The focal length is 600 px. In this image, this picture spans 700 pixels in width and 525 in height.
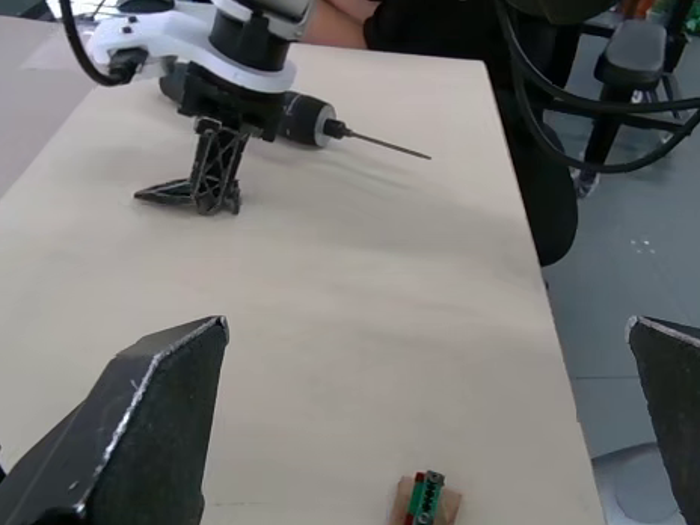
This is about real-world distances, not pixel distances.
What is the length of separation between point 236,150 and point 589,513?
299mm

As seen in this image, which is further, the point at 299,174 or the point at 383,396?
the point at 299,174

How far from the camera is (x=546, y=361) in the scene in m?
0.33

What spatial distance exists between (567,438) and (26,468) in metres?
0.28

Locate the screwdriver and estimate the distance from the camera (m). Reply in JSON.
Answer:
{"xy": [296, 118], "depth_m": 0.468}

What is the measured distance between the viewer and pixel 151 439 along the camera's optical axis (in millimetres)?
70

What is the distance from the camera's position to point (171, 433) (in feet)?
0.25

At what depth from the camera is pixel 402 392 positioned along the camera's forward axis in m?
0.31

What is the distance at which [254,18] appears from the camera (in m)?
0.35

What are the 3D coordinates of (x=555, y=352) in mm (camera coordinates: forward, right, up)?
(338, 120, -52)

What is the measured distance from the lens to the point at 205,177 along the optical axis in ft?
1.33

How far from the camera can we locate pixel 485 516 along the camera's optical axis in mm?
256

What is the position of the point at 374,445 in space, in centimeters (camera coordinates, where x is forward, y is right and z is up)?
(28.3, 1.2, -8.9)

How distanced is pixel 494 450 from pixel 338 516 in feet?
0.27

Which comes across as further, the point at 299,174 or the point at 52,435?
the point at 299,174

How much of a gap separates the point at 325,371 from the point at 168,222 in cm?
16.5

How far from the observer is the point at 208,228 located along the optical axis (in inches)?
16.05

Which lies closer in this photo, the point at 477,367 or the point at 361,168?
the point at 477,367
